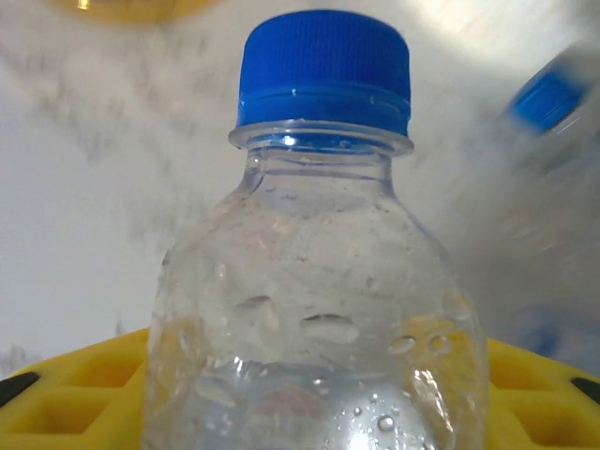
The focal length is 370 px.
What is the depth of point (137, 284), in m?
0.182
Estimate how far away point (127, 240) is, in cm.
18.6
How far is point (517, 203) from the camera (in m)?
0.211
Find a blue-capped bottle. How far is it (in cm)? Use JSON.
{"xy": [315, 325], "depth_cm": 5.5}
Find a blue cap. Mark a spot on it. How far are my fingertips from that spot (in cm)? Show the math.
Where the fingertips would meet: pixel (302, 337), depth ≈ 9.5 cm
Blue cap: pixel (553, 94), depth ≈ 18.3 cm
Ahead = object depth − fingertip depth = 18.3 − 9.5 = 8.8 cm
Right of the fingertips ≈ 12.8 cm
Down from the fingertips ≈ -9.5 cm
Total distance = √(ahead² + right² + down²) = √(8.8² + 12.8² + (-9.5)²) = 18.2 cm
